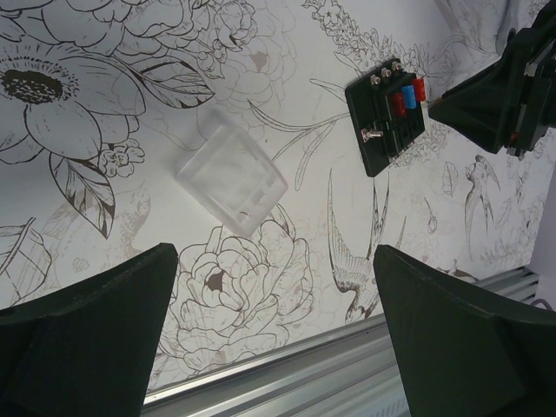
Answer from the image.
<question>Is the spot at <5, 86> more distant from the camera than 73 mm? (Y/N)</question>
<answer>Y</answer>
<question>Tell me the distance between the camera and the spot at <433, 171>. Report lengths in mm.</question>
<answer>379 mm</answer>
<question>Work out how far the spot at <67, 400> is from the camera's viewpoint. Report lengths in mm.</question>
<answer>75 mm</answer>
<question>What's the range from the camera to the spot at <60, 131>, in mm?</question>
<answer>168 mm</answer>
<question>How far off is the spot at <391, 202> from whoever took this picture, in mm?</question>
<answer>344 mm</answer>
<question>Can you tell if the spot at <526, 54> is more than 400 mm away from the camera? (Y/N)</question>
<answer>N</answer>
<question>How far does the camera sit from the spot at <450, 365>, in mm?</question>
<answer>84 mm</answer>
